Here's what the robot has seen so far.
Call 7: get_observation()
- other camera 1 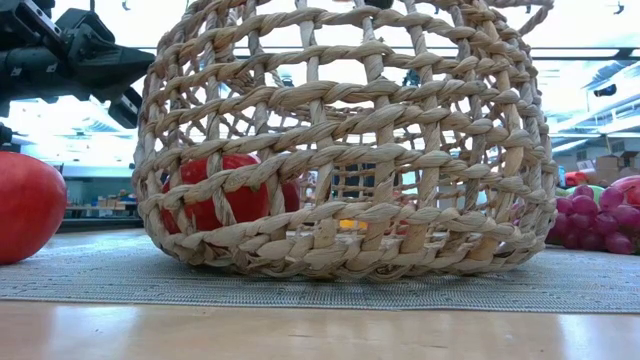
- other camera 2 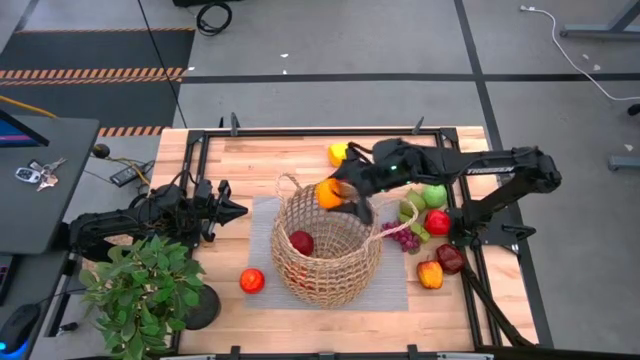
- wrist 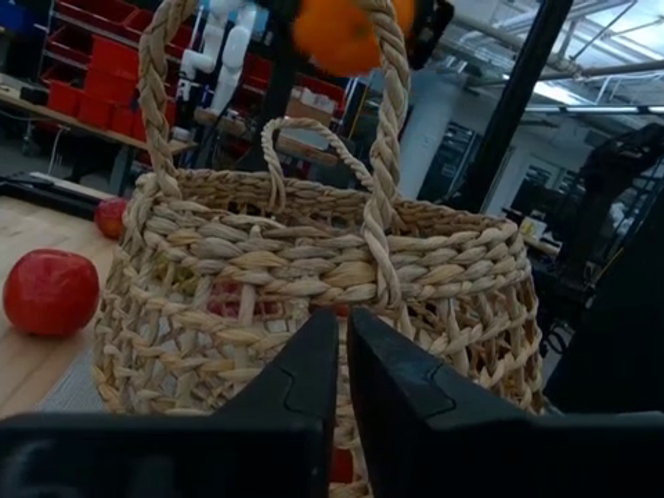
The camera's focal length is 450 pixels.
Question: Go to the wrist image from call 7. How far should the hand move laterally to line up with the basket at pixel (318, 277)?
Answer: It comes to 0.6 centimetres left.

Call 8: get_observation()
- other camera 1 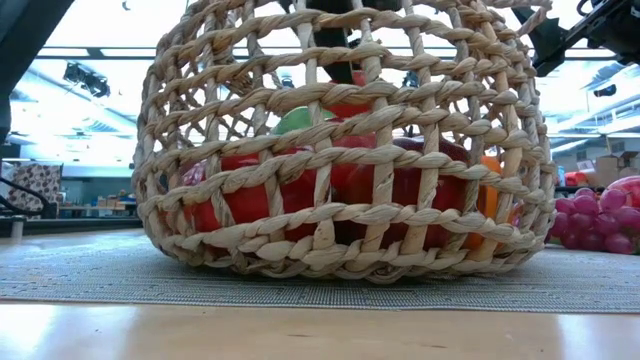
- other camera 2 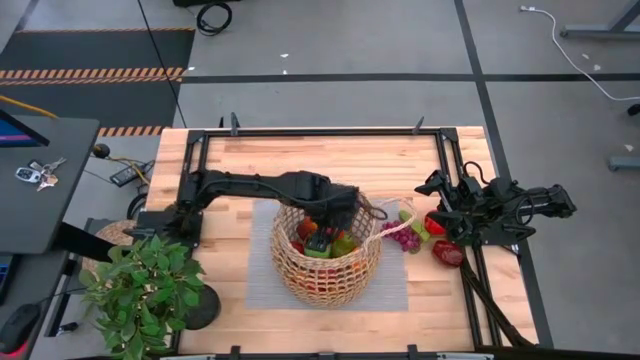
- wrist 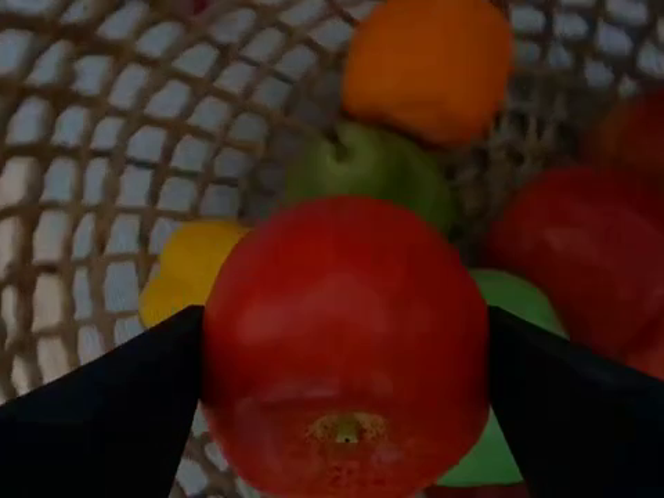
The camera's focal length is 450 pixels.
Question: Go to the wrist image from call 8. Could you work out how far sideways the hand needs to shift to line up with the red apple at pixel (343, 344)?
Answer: My estimate is 0.2 centimetres left.

